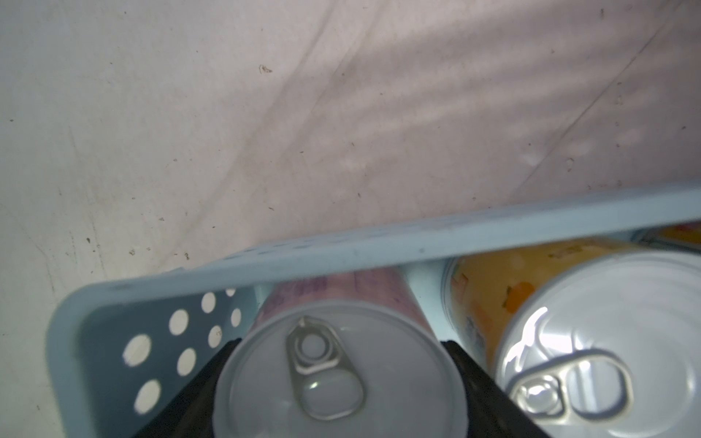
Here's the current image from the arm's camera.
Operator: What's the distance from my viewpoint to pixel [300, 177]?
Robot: 13.6 cm
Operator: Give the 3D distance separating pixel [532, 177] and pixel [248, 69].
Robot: 15.6 cm
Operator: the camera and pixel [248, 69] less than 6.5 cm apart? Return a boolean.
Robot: false
